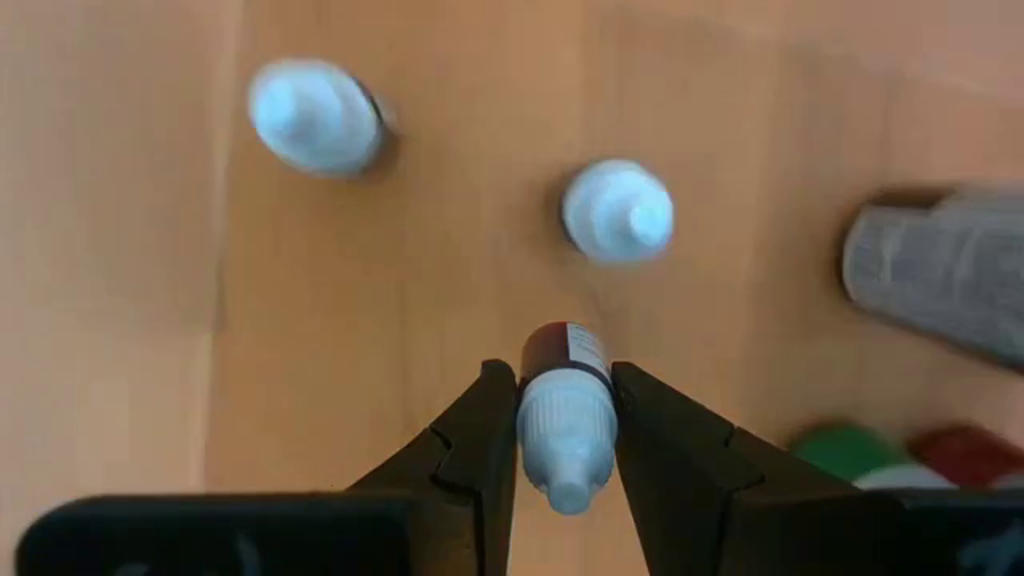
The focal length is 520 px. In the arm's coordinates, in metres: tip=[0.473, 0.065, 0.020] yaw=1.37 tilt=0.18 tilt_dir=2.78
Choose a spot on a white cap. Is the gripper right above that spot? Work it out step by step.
White cap: at (564, 431)
Spot straight below the gripper: (563, 378)
Gap right in the picture: about -0.003 m
Gap up in the picture: about -0.001 m
Picture right, in the arm's axes = (cos(yaw), sin(yaw)) = (cos(1.37), sin(1.37)) = (0.199, 0.980)
Picture up, in the arm's axes = (-sin(yaw), cos(yaw)) = (-0.980, 0.199)
Move = gap right * picture right + gap up * picture up = -0.003 * (0.199, 0.980) + (-0.001) * (-0.980, 0.199) = (0.000, -0.003) m
New position = tip + move = (0.473, 0.065) + (0.000, -0.003) = (0.473, 0.062) m
Distance to move = sqrt(0.000^2 + (-0.003)^2) = 0.003 m
Lined up (within 0.02 m)? 0.003 < 0.02, so yes
